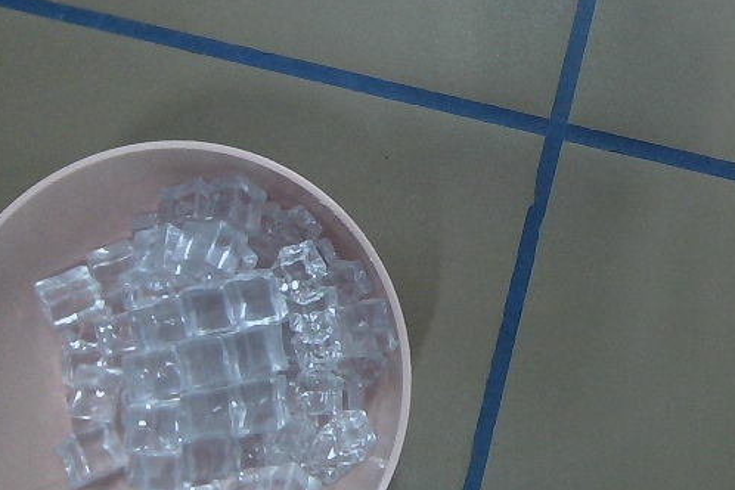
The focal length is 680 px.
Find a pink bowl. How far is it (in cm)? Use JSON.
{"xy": [81, 208], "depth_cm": 31.4}
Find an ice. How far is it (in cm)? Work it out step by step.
Position in the image: (90, 452)
Endpoints: (63, 466), (119, 443)
Apparent span = sqrt((119 - 63)^2 + (466 - 443)^2) = 61 px
Actual span ≈ 2.8 cm
Distance = focal length * actual span / apparent span = 680 * 2.8 / 61 = 31.2 cm
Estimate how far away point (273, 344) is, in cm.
32.5
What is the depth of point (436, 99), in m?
0.389
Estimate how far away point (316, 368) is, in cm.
32.9
